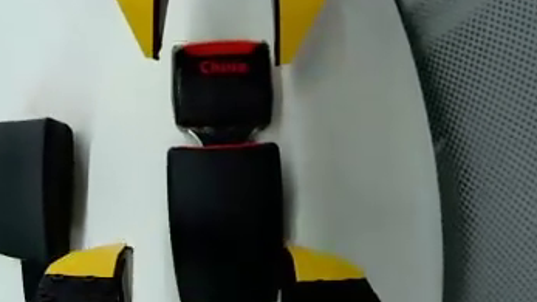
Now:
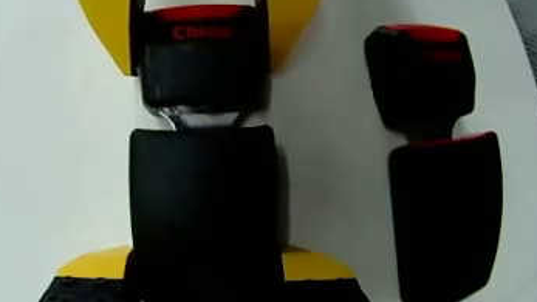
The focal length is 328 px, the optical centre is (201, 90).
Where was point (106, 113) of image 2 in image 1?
out of view
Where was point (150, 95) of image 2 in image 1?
moved
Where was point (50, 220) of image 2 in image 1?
out of view
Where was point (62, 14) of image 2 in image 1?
out of view
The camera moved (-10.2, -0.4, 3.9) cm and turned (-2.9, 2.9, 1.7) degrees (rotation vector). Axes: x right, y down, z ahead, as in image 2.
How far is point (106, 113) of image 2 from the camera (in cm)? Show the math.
In image 1: out of view, so can't triangulate
Depth ≈ 14.6 cm
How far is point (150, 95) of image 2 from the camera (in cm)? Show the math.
In image 1: it moved, so can't triangulate
Depth ≈ 12.8 cm
